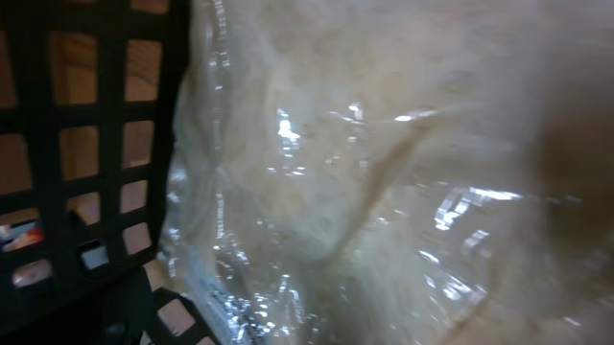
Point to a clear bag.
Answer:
(384, 172)

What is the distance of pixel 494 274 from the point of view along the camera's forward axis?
8.6 cm

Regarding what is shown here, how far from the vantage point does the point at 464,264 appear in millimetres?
90
